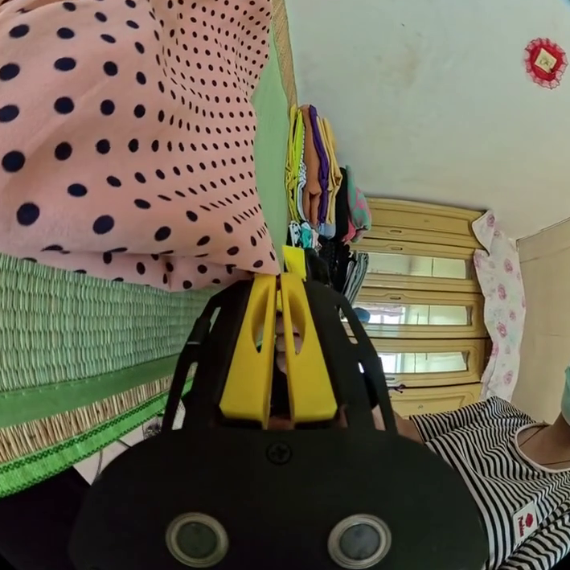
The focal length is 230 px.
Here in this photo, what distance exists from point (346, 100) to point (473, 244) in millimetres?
1566

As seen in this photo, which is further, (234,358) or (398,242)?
(398,242)

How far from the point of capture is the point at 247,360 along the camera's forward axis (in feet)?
0.255

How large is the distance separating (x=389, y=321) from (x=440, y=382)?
2.260ft

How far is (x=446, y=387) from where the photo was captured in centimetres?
144.4

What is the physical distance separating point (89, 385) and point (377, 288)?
173.2 cm

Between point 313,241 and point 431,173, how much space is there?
3.770 feet

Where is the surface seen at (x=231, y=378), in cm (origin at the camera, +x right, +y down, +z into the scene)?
(-1.8, 3.2, 7.2)

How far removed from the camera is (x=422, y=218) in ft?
5.236

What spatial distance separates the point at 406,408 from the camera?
1472 mm

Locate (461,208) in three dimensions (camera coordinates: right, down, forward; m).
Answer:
(1.577, -0.675, 1.591)

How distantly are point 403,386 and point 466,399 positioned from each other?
67.4 cm

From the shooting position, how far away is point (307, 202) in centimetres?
78.7

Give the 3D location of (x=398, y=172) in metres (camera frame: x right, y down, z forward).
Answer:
(0.784, -0.771, 1.333)

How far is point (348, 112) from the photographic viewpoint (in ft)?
2.912

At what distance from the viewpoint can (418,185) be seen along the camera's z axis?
1430mm

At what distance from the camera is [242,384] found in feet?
0.230

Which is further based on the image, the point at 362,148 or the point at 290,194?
the point at 362,148

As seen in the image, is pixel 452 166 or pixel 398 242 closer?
pixel 452 166

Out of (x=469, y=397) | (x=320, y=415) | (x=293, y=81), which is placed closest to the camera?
(x=320, y=415)

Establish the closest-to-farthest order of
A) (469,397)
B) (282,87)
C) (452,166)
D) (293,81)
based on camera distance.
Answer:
(282,87) → (293,81) → (452,166) → (469,397)

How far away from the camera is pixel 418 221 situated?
1595mm

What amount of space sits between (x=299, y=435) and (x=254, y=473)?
0.015m
